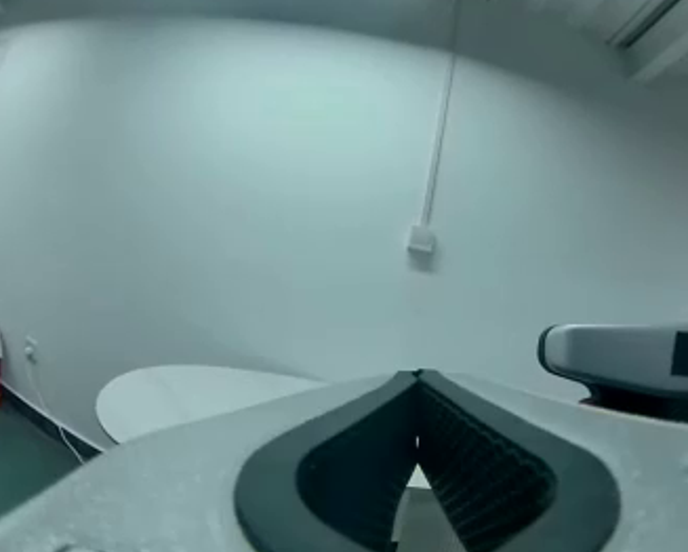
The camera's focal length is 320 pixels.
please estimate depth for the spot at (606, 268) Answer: 105.6 centimetres
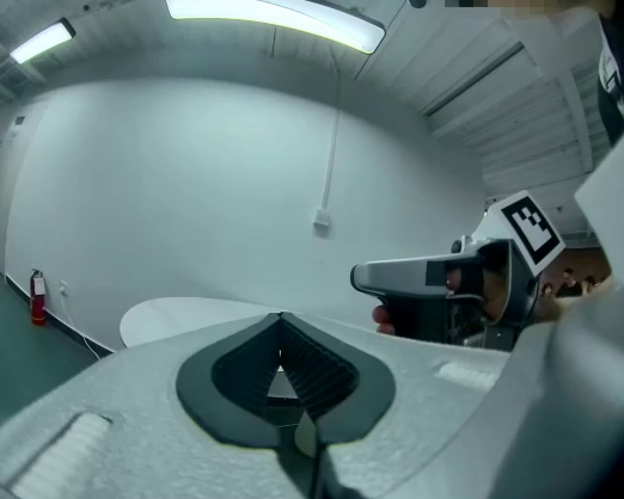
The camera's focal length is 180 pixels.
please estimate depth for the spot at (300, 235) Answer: 106.4 centimetres
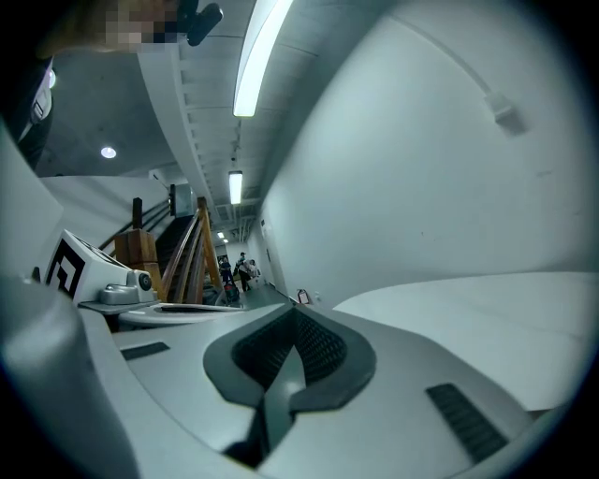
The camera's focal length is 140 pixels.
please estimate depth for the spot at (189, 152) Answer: 120.3 centimetres
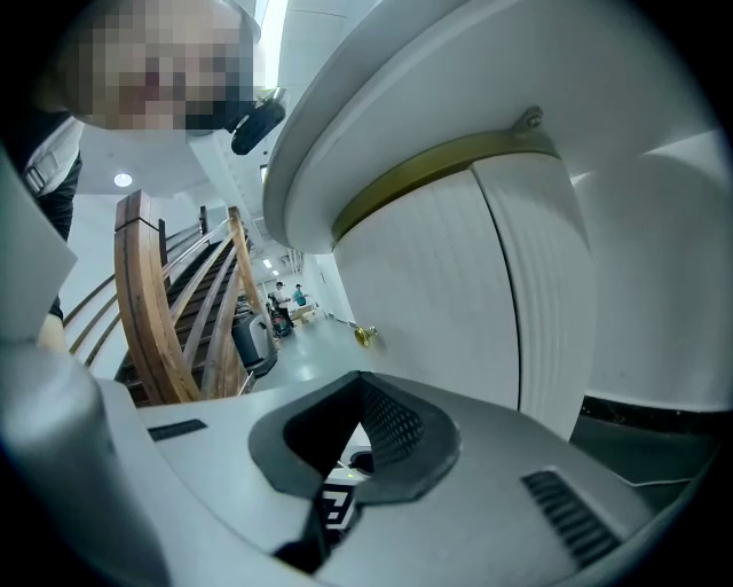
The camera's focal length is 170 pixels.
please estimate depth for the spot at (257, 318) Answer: 173.6 centimetres
